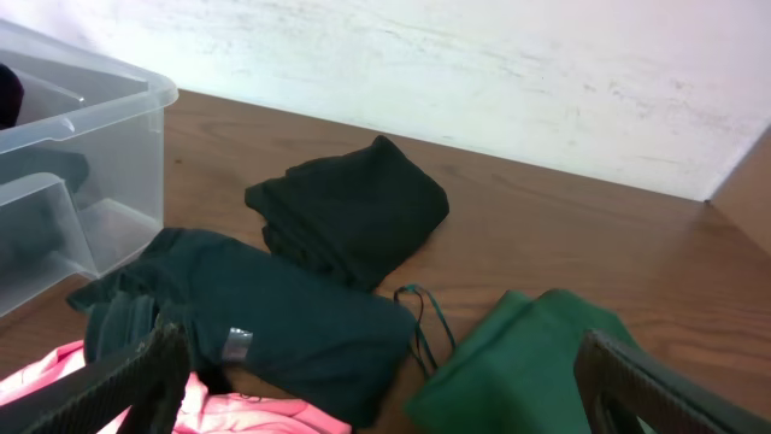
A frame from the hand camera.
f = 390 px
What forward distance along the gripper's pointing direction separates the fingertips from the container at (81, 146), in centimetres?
roughly 15.9 cm
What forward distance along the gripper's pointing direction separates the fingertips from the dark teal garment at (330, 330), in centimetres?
roughly 11.9 cm
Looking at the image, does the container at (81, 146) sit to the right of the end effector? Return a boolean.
false
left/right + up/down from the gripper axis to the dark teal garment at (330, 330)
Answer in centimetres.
left: 3.3 cm, then down: 9.5 cm
